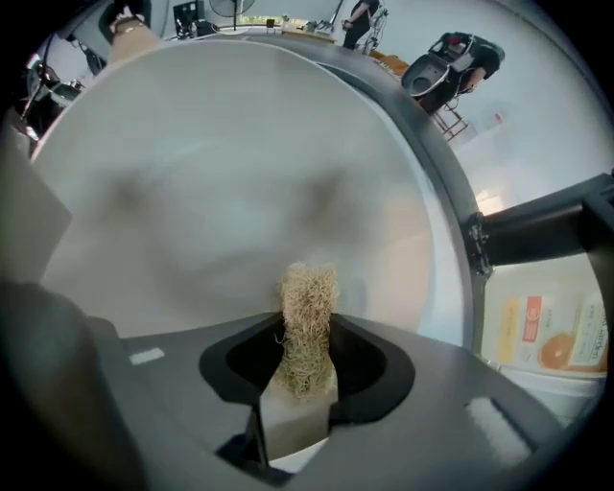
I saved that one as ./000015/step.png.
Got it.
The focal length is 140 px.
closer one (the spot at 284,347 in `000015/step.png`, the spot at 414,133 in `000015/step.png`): spot at 284,347 in `000015/step.png`
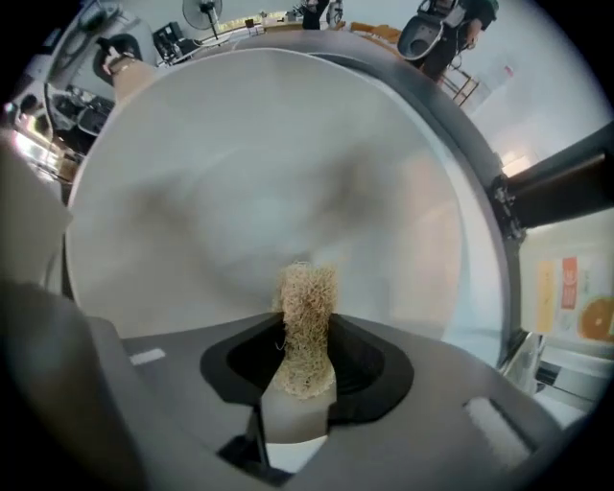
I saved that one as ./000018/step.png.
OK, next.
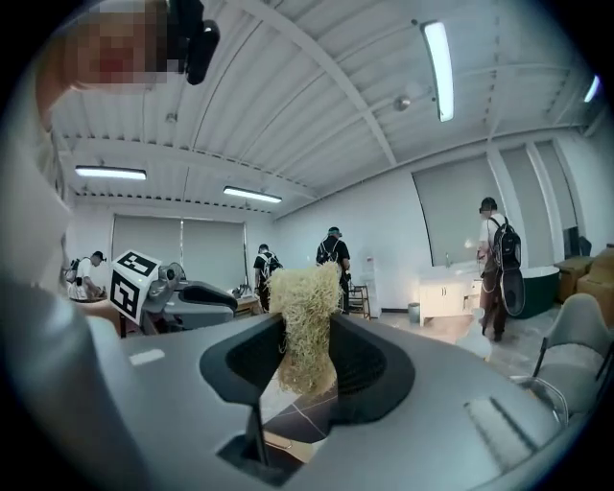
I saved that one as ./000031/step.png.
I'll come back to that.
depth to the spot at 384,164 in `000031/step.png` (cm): 229
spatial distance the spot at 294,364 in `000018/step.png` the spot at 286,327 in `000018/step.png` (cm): 3
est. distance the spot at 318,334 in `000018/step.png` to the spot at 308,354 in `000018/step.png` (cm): 2
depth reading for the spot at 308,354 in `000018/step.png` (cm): 9
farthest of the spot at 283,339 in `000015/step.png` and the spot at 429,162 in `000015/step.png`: spot at 429,162 in `000015/step.png`
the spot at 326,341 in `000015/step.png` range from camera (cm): 9
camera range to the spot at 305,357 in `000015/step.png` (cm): 9
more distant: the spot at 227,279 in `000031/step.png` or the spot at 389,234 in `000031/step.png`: spot at 227,279 in `000031/step.png`
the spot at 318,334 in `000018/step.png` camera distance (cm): 10
